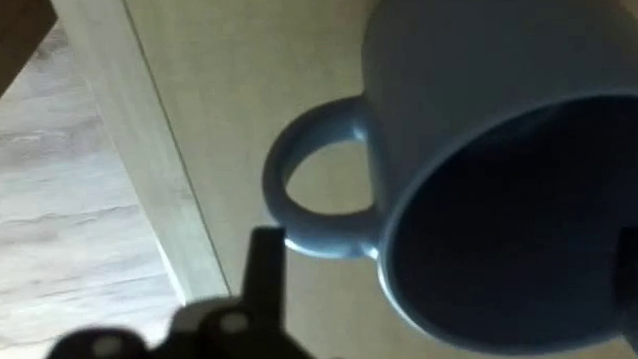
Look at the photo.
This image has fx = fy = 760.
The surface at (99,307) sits 144.5 centimetres from the camera.
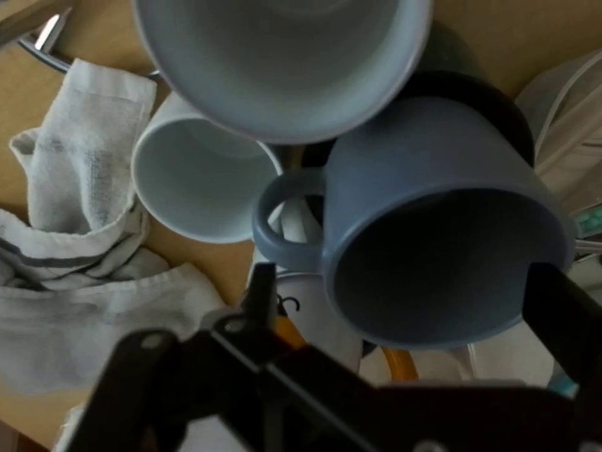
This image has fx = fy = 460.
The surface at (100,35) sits 26.4 centimetres from the camera.
